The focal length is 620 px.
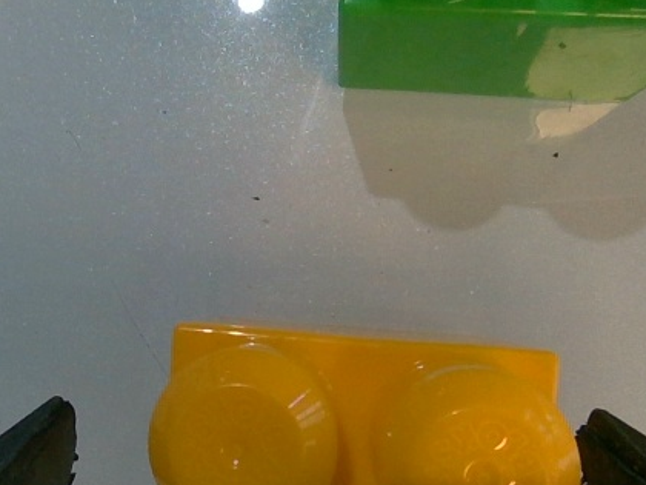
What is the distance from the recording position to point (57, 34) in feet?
0.489

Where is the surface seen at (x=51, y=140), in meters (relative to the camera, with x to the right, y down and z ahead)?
(-0.066, -0.025, 0.146)

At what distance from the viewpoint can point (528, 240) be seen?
0.465ft

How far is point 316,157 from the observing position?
0.473 ft

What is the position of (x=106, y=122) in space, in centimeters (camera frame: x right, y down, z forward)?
(-5.2, -2.9, 14.6)

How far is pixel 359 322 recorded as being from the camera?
5.46 inches

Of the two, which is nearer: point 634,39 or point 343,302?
point 634,39

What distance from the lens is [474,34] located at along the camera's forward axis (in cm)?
11.2

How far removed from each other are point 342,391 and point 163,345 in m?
0.059

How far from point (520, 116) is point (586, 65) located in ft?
0.077

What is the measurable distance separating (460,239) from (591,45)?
46 mm

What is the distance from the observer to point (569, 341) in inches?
5.45

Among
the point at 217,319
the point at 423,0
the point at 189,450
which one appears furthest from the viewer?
the point at 217,319

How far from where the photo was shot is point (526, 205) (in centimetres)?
14.3

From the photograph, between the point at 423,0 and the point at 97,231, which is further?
the point at 97,231

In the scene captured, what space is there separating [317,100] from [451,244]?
0.045m

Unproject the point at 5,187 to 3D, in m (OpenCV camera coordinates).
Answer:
(-0.077, -0.014, 0.145)

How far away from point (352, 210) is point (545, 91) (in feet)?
0.155

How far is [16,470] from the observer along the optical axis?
0.074 metres

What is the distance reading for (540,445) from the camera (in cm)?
7.9

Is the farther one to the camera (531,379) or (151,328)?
(151,328)

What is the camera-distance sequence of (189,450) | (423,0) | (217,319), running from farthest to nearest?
(217,319) → (423,0) → (189,450)

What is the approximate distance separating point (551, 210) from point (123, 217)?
0.321ft
